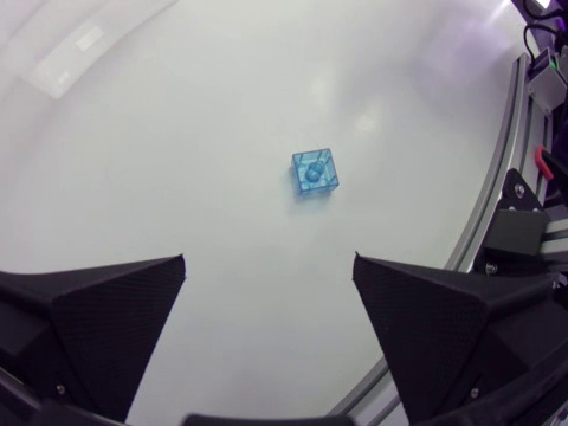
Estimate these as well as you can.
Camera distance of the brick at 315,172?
0.208 m.

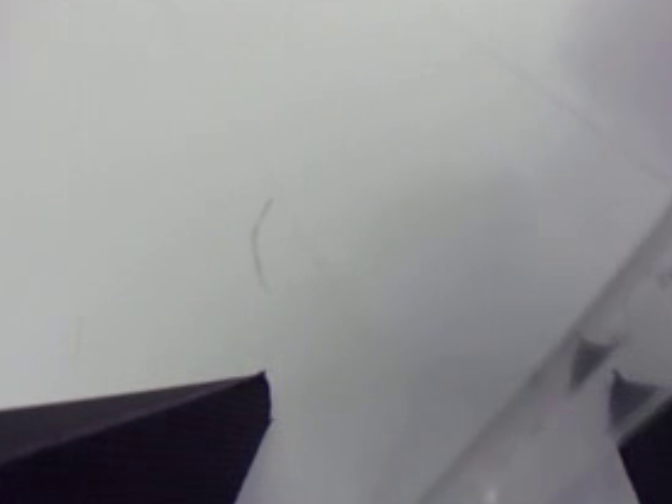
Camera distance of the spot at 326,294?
0.123 m.

